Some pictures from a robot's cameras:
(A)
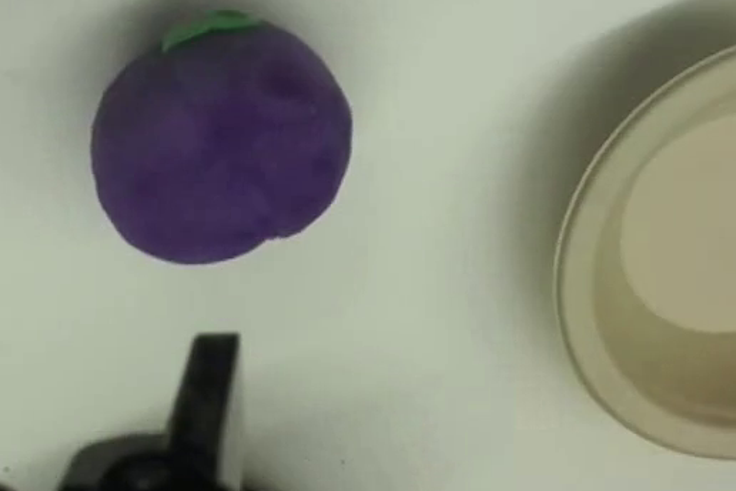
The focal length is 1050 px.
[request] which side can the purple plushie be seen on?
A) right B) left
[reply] B) left
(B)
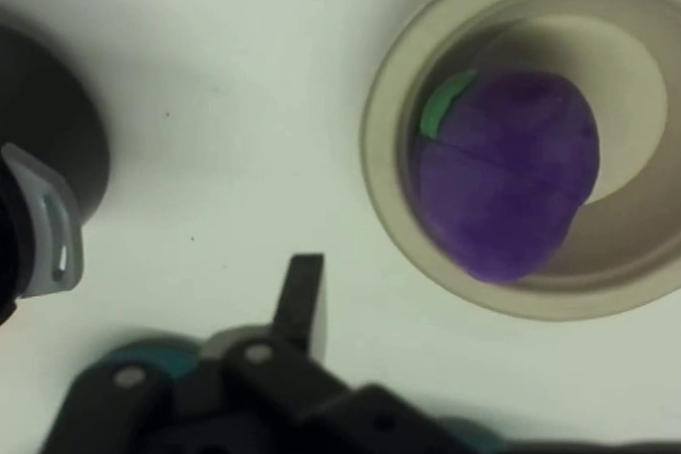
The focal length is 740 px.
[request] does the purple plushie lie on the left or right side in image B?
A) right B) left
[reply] A) right
